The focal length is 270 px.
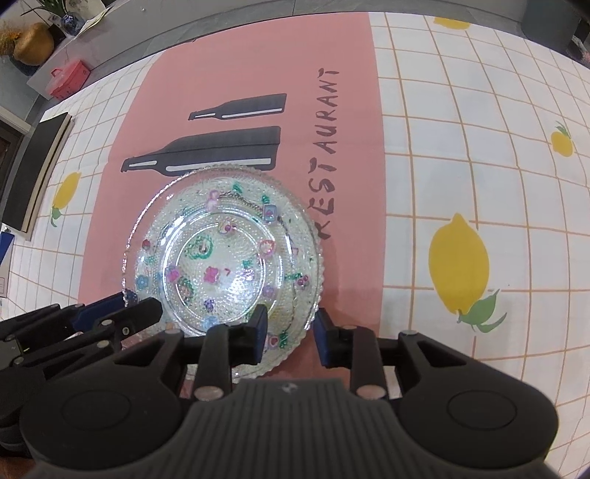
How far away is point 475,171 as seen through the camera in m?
0.17

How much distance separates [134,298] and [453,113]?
11.91 inches

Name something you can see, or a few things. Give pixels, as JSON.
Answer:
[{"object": "clear beaded glass dish", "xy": [221, 258]}, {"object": "red box", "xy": [70, 76]}]

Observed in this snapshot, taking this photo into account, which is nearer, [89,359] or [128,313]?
[89,359]

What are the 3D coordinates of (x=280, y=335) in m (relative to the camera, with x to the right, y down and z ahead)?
(-0.006, 0.050, 0.155)

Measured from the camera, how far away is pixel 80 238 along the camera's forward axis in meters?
0.25

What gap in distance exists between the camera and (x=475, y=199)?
169mm

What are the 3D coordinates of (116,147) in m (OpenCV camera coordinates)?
(-0.208, -0.120, 0.266)

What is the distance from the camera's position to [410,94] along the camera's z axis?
0.650 feet

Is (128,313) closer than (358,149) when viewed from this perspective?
Yes

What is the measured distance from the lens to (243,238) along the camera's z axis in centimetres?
19.1

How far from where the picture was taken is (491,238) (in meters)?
0.16

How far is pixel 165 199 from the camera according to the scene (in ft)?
0.66

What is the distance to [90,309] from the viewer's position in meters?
0.15

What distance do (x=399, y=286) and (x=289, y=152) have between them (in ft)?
0.42

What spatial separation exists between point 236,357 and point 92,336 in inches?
3.40

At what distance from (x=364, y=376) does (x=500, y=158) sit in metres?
0.21

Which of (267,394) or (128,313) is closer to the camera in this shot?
(267,394)
